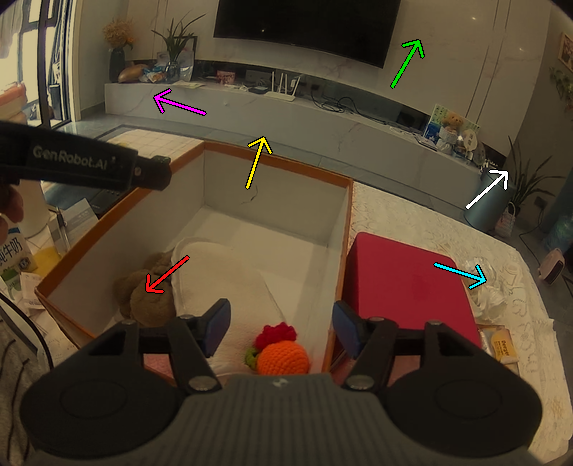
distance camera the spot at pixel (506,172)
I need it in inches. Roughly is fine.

58 inches

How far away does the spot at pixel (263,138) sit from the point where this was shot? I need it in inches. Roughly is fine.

67 inches

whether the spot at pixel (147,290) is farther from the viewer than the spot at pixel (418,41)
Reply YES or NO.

NO

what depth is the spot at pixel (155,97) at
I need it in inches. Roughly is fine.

65 inches

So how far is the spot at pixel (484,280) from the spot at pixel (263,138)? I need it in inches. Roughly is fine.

63 inches

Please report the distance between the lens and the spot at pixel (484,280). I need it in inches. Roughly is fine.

13 inches

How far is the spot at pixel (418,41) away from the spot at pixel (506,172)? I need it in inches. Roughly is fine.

46 inches

